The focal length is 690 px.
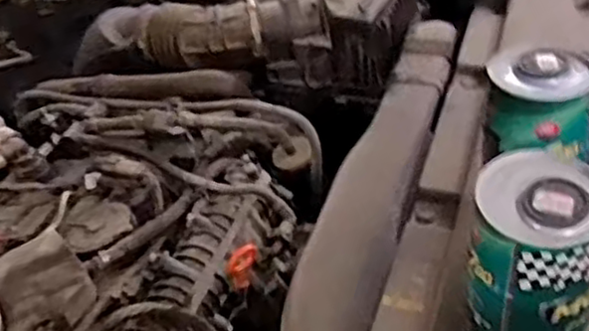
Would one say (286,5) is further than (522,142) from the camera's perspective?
Yes

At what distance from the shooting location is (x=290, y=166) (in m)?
0.932

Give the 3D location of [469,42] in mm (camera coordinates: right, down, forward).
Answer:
(250, -176, 957)

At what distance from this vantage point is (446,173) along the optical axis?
747mm

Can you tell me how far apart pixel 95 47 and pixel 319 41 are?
1.147 ft

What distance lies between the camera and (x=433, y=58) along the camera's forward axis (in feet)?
3.149

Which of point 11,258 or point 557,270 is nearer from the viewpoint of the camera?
point 557,270

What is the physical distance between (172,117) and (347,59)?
10.57 inches

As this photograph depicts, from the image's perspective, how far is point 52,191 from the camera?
910 millimetres

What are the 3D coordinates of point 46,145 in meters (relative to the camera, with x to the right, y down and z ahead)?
(-0.350, -0.030, 1.030)

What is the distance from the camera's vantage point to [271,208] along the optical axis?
2.703 ft

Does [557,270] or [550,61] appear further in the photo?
[550,61]

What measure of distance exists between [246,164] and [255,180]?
0.026 metres

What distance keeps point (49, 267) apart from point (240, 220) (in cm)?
20.2

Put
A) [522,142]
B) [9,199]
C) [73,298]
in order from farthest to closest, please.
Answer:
[9,199] > [73,298] > [522,142]

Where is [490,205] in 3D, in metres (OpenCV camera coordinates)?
(0.132, 0.027, 0.455)

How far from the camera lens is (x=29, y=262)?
2.365ft

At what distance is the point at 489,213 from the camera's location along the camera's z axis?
1.484ft

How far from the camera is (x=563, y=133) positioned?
540 millimetres

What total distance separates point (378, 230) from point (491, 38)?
14.46 inches

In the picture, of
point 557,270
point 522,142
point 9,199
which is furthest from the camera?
point 9,199

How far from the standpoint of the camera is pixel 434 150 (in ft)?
2.604

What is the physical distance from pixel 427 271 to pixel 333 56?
17.23 inches
